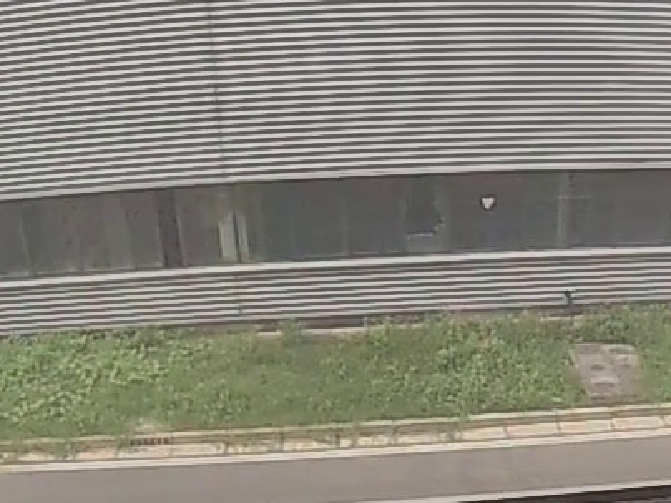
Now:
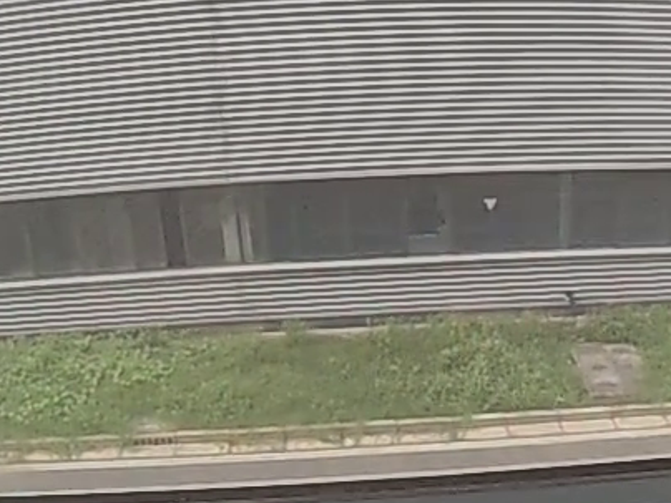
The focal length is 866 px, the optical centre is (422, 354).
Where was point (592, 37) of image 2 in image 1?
[600, 42]
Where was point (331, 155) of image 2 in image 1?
[321, 168]
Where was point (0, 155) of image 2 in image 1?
out of view
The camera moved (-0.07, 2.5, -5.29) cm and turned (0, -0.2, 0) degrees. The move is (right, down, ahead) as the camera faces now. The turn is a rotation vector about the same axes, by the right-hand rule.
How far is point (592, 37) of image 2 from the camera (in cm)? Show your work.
Same point in image 1: (600, 42)
Lens distortion: too large to triangulate
Depth ~ 81.8 cm
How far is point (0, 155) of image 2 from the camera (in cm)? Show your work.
Same point in image 1: out of view, so can't triangulate
Depth ~ 81.3 cm
